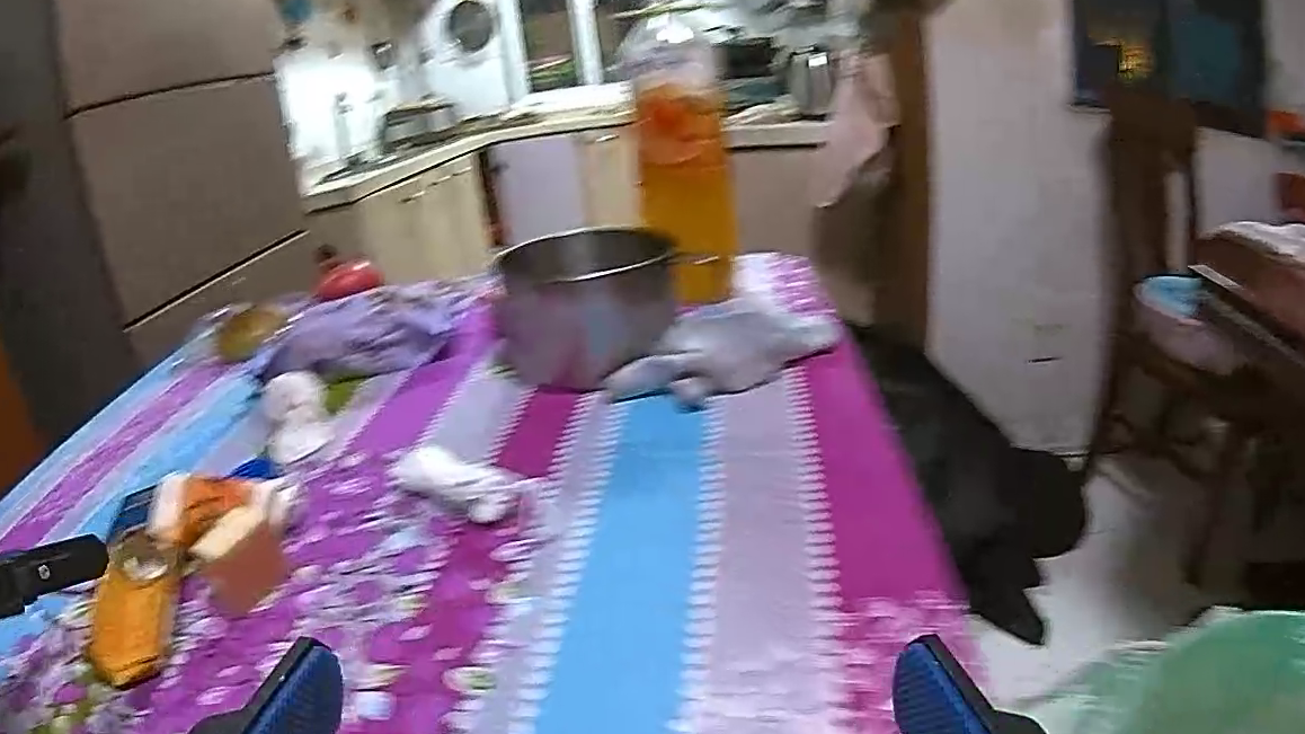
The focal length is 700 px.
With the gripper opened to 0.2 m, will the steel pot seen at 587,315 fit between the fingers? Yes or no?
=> yes
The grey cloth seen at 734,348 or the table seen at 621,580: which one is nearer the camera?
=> the table
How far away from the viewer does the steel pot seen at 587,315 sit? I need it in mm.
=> 461 mm
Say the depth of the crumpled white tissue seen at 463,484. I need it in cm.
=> 36.6 cm
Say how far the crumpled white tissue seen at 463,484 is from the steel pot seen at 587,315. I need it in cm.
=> 15.7 cm
